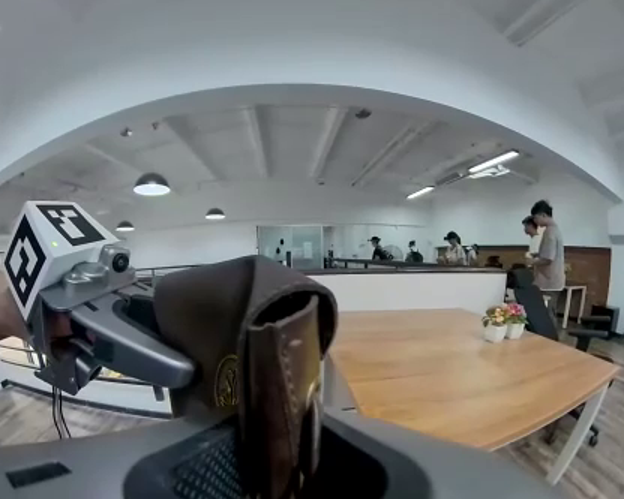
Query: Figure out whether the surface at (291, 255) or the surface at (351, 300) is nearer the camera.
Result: The surface at (351, 300).
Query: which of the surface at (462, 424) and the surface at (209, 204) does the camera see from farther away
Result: The surface at (209, 204).
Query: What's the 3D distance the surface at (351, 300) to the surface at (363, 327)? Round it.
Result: 35 cm.
